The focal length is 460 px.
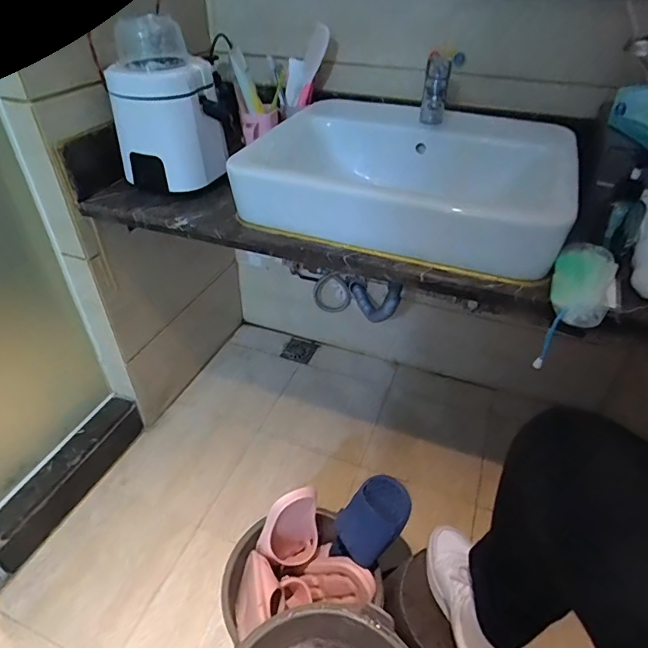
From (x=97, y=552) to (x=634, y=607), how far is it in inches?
39.67

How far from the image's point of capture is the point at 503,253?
25.47 inches

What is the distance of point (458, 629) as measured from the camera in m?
0.677

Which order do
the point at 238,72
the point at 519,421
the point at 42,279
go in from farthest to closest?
the point at 519,421
the point at 42,279
the point at 238,72

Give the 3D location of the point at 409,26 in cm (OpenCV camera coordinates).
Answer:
(17.6, -61.0, 94.2)

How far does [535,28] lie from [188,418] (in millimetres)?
1209

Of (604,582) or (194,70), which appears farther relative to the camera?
(194,70)

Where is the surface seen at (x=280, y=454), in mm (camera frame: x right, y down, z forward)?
(-115, 347, 1222)

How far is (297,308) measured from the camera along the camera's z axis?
1488 mm

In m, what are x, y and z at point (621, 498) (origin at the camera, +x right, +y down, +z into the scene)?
(0.290, 0.170, 0.447)

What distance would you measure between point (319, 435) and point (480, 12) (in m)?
1.064

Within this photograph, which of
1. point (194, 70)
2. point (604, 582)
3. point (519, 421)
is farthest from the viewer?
point (519, 421)

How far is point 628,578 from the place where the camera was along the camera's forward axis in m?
0.437

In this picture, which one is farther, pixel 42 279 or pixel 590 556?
pixel 42 279

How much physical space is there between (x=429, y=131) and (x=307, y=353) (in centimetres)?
80.6

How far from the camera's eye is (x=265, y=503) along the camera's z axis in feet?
3.690

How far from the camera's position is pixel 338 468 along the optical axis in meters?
1.199

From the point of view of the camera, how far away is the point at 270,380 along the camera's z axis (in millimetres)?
1394

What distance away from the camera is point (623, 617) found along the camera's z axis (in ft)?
1.420

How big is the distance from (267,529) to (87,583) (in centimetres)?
46.9

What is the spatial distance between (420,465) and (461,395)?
34.3 cm

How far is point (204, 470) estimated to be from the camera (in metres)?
1.164
